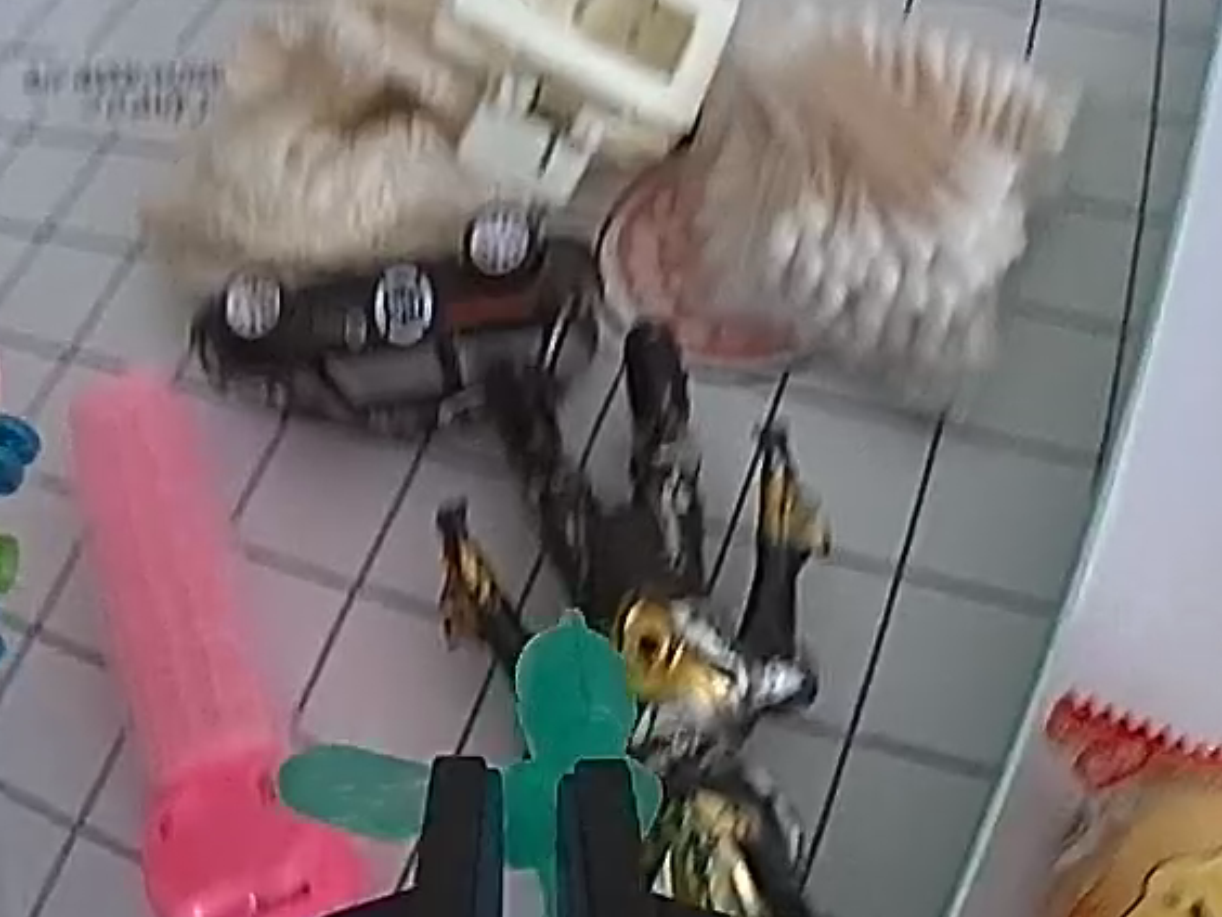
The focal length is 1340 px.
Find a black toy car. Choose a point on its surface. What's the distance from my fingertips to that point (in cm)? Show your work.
Where the fingertips would meet: at (522, 812), depth ≈ 12.9 cm
Black toy car: at (397, 350), depth ≈ 22.4 cm
Forward = object depth - fingertip depth = 22.4 - 12.9 = 9.5 cm
Right of the fingertips ≈ -2.0 cm
Down from the fingertips ≈ -5.3 cm
Straight-line distance = √(forward² + right² + down²) = √(9.5² + (-2.0)² + (-5.3)²) = 11.1 cm
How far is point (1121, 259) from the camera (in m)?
0.236
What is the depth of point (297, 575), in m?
0.236
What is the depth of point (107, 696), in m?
0.230
